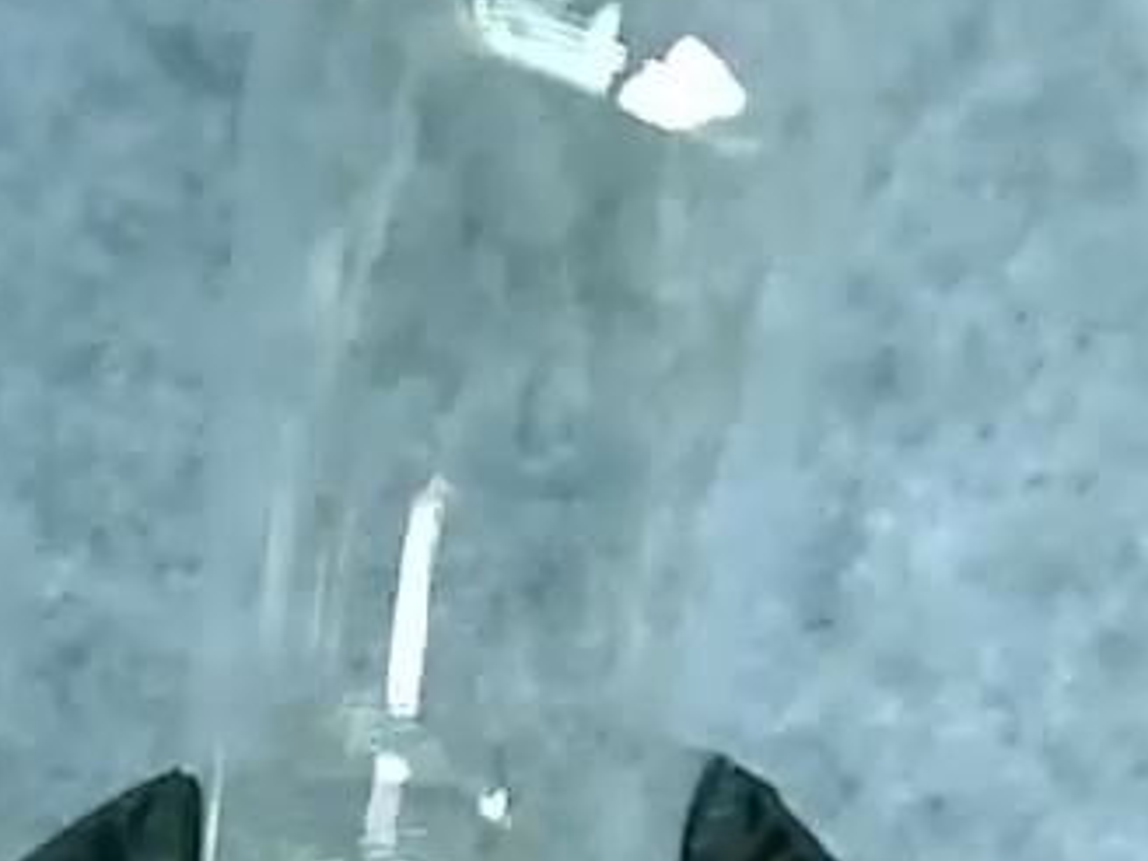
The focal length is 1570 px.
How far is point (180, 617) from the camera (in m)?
0.143
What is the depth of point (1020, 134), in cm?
12.3
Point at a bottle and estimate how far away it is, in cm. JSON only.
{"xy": [547, 117], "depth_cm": 12.4}
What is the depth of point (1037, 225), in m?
0.126
